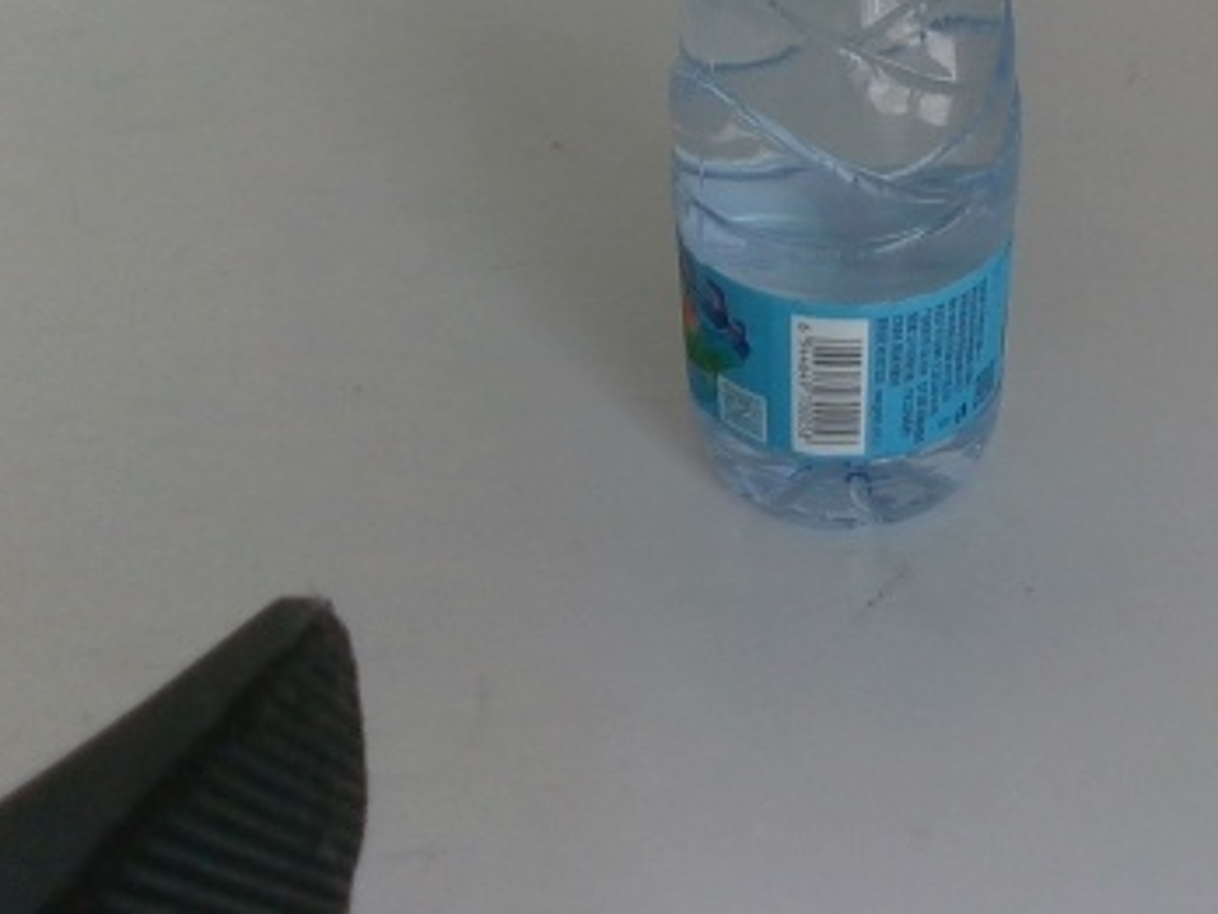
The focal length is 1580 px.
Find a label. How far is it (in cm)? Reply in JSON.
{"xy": [834, 383], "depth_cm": 29.0}
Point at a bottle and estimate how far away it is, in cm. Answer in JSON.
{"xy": [848, 33], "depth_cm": 25.8}
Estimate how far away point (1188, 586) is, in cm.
31.3
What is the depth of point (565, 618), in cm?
30.6
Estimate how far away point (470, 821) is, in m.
0.270
